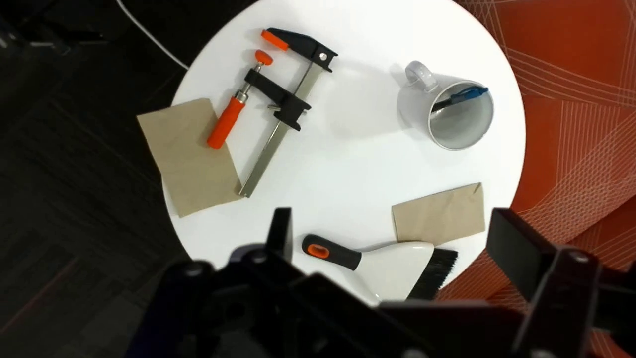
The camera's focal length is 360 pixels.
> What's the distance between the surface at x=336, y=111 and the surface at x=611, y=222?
967mm
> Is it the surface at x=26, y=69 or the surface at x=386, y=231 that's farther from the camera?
the surface at x=26, y=69
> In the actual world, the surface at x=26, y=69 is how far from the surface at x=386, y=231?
1187mm
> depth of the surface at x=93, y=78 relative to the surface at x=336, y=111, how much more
586mm
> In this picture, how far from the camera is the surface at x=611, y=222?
1039mm
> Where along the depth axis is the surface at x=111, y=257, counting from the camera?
1379mm
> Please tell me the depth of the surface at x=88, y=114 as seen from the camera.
1175mm
